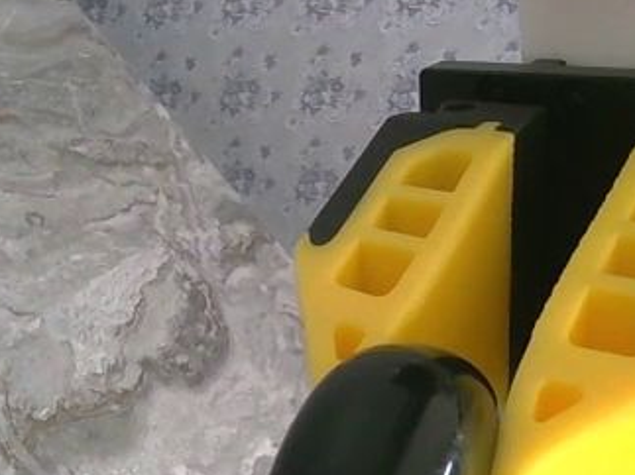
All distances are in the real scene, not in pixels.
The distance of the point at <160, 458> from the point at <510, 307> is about 35.0 centimeters.
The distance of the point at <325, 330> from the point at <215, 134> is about 70.4 centimeters.
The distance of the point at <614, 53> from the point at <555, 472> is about 9.2 centimeters.
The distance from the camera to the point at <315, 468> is 8.1 centimeters.
